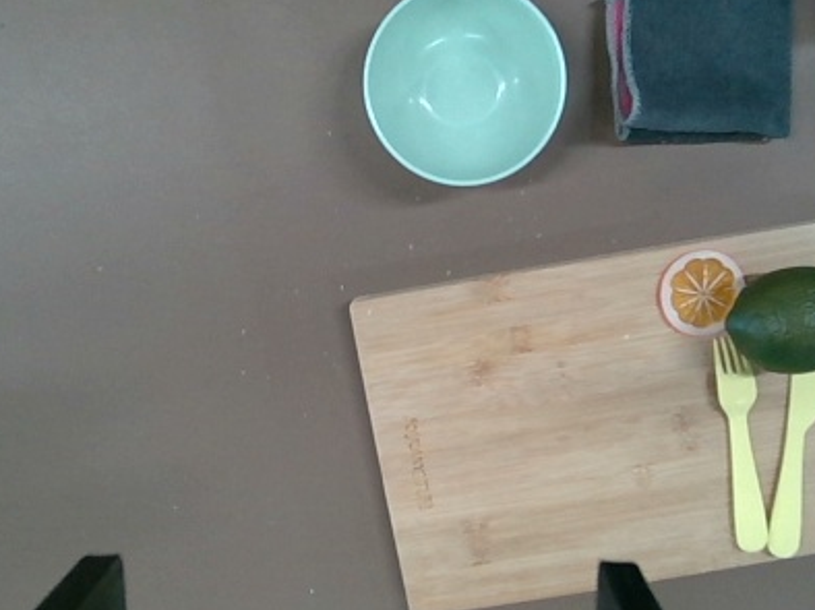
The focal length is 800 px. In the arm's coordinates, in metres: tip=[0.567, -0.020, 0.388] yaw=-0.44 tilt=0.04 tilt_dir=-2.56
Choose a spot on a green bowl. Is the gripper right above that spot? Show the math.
Green bowl: at (464, 83)
Where the gripper would land: (411, 291)
Error right in the picture ≈ 0.036 m
Error up in the picture ≈ 0.135 m
Picture right, in the arm's axes = (cos(yaw), sin(yaw)) = (cos(-0.44), sin(-0.44)) = (0.905, -0.426)
Picture up, in the arm's axes = (-sin(yaw), cos(yaw)) = (0.426, 0.905)
Move = error right × picture right + error up × picture up = 0.036 × (0.905, -0.426) + 0.135 × (0.426, 0.905) = (0.090, 0.107) m
New position = tip + move = (0.567, -0.020) + (0.090, 0.107) = (0.657, 0.087) m
Distance to move = √(0.090² + 0.107²) = 0.140 m
Lined up (within 0.02 m)? 0.140 ≥ 0.02, so no
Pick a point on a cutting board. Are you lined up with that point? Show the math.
Cutting board: at (551, 435)
Where the gripper would land: (411, 291)
Error right in the picture ≈ 0.095 m
Error up in the picture ≈ -0.102 m
Picture right, in the arm's axes = (cos(yaw), sin(yaw)) = (cos(-0.44), sin(-0.44)) = (0.905, -0.426)
Picture up, in the arm's axes = (-sin(yaw), cos(yaw)) = (0.426, 0.905)
Move = error right × picture right + error up × picture up = 0.095 × (0.905, -0.426) + (-0.102) × (0.426, 0.905) = (0.043, -0.133) m
New position = tip + move = (0.567, -0.020) + (0.043, -0.133) = (0.610, -0.153) m
Distance to move = √(0.043² + (-0.133)²) = 0.140 m
Lined up (within 0.02 m)? 0.140 ≥ 0.02, so no
